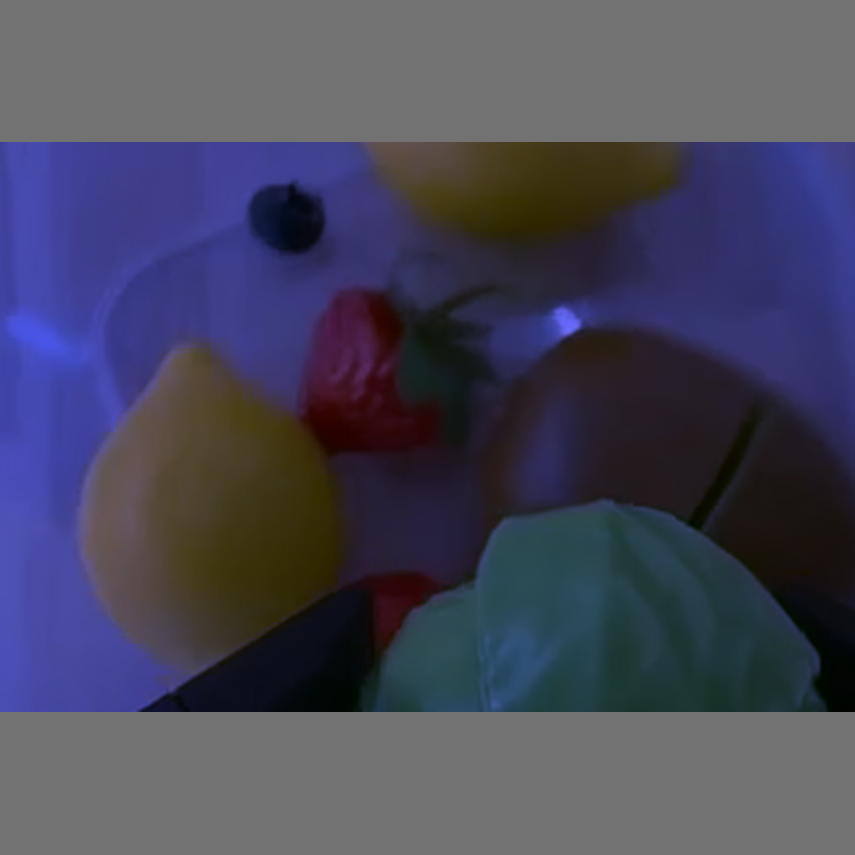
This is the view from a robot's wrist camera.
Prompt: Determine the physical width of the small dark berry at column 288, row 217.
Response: 1.5 centimeters.

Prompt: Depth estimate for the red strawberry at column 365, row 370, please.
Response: 14.4 centimeters.

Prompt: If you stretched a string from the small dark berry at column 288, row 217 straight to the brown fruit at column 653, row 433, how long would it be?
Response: 9.1 centimeters.

